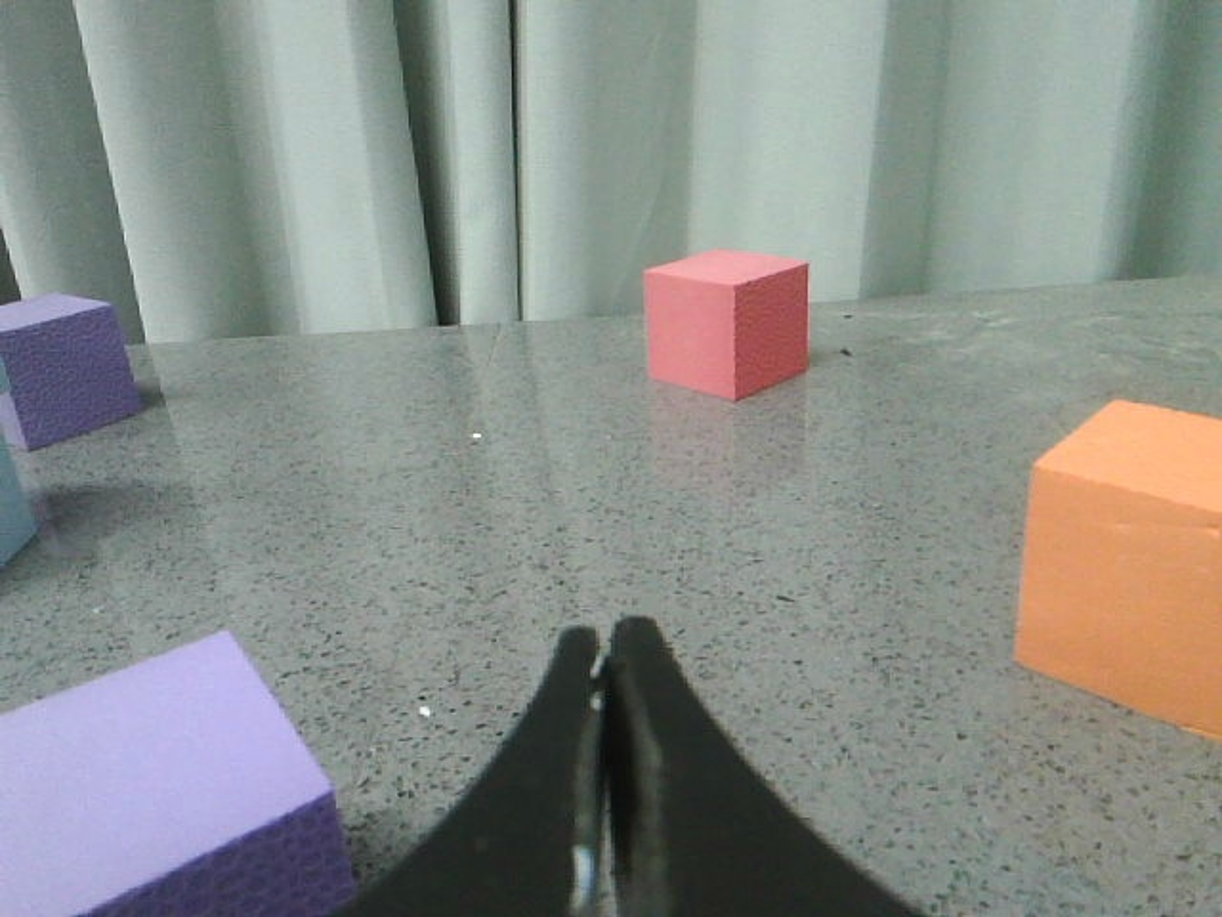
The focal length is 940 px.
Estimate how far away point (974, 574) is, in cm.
30.9
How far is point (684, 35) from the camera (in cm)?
60.5
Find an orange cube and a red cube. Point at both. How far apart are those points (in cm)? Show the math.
Orange cube: pixel (1131, 558), depth ≈ 23.2 cm
Red cube: pixel (726, 321), depth ≈ 45.7 cm
Gap in the image plane ≈ 11.1 cm
Depth gap = 45.7 − 23.2 = 22.5 cm
Straight-line distance = √(gap in the image plane² + depth gap²) = √(11.1² + 22.5²) = 25.1 cm
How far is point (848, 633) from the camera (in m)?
0.283
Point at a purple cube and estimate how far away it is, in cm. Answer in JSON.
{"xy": [163, 791], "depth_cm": 15.3}
